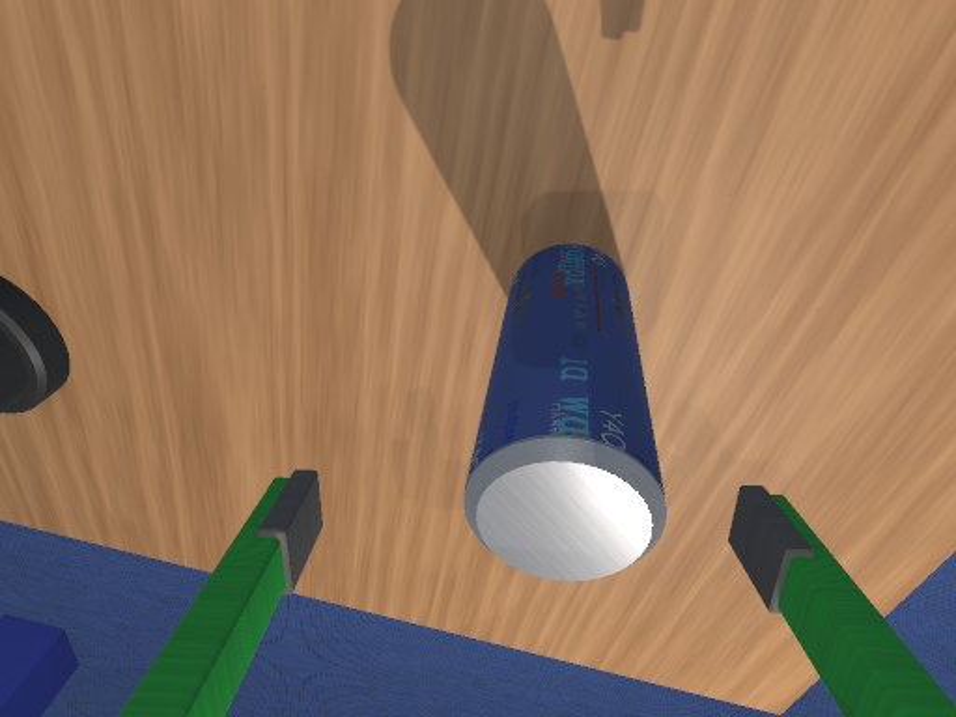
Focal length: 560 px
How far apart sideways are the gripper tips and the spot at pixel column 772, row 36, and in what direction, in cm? 8.6cm to the right
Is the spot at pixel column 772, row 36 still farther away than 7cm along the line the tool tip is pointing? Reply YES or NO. YES
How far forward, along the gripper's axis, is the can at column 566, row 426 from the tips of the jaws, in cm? 0.8cm
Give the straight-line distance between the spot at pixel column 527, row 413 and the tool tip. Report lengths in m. 0.024m
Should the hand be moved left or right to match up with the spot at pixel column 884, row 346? right
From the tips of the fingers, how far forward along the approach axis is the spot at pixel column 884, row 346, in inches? 4.8in
